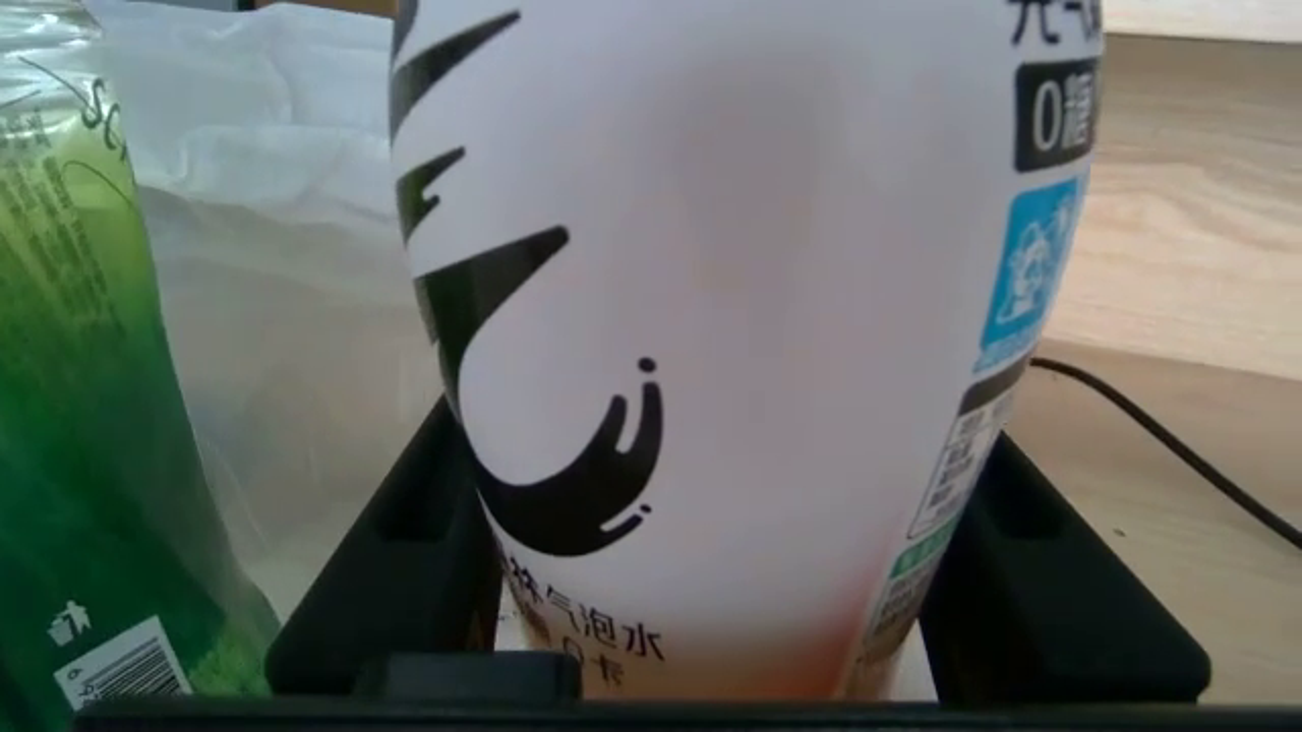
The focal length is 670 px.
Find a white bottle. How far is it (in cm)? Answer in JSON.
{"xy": [733, 306], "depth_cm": 5.3}
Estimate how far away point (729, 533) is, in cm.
6.4
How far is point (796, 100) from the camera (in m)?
0.05
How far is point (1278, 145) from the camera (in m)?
0.29
